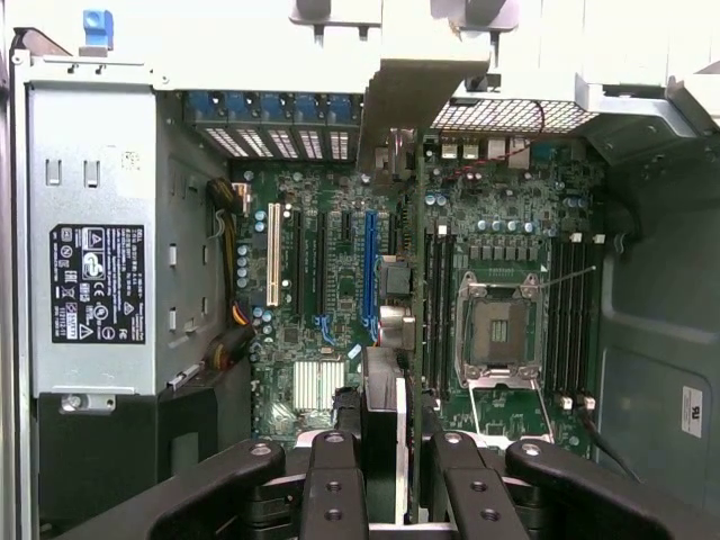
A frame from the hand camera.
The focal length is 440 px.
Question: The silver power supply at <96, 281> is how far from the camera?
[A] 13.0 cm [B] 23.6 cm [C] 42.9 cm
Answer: B

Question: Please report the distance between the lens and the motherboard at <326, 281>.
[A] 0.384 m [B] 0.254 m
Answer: A

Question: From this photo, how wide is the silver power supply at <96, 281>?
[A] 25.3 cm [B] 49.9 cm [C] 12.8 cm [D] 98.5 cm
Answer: C

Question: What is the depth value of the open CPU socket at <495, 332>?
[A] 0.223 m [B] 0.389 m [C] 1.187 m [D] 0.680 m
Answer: B

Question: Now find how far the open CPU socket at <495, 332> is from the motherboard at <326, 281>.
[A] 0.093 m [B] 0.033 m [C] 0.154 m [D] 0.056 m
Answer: C

